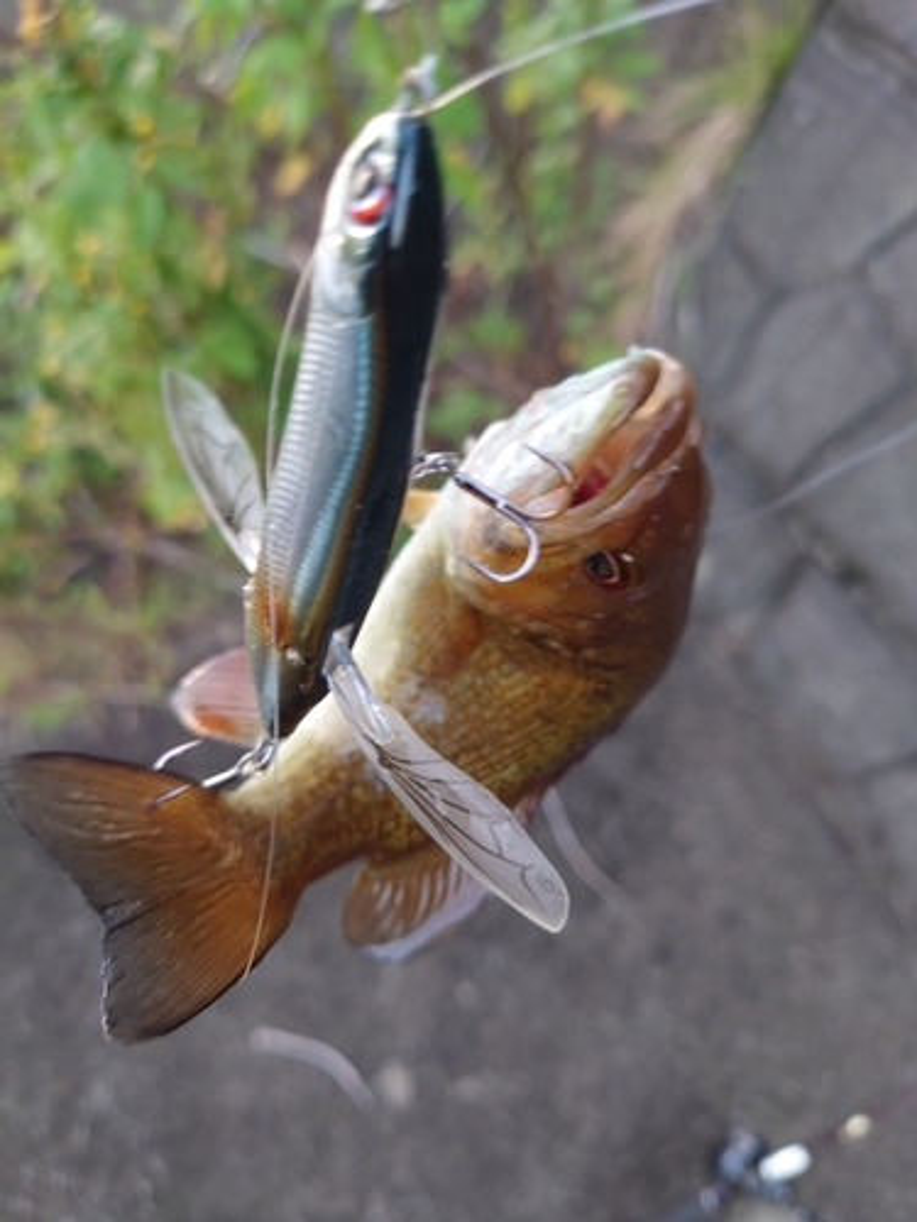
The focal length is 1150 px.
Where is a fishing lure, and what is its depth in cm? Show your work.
Pixel: (331, 416)
Edges: (267, 729), (404, 103)
Size in pixels = sqrt((404 - 267)^2 + (729 - 103)^2) = 641 px
Real size ≈ 9.8 cm
Distance = focal length * real size / size in pixels = 1150 * 9.8 / 641 = 17.6 cm
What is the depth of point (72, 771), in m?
0.214
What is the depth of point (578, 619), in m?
0.232
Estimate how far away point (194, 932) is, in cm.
22.5
